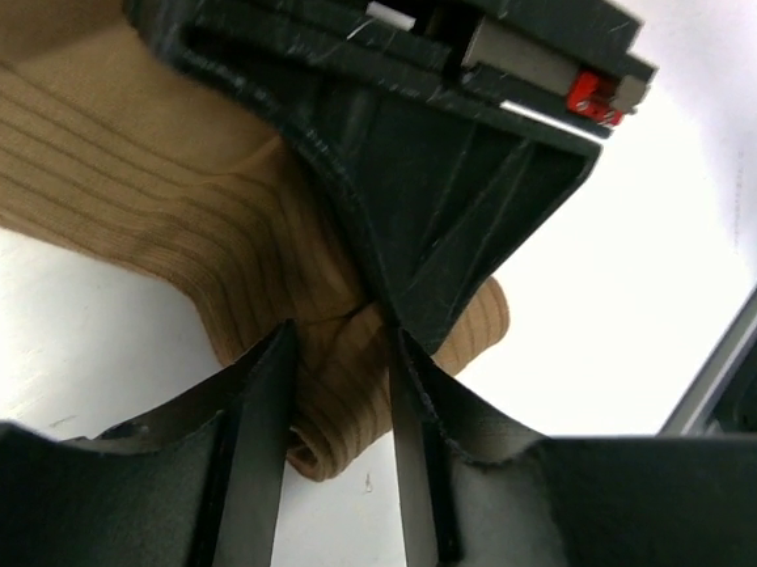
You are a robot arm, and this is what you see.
the tan-brown ribbed sock depth estimate	12.9 cm.
the tan-brown ribbed sock L-R distance from jaws	6.3 cm left.
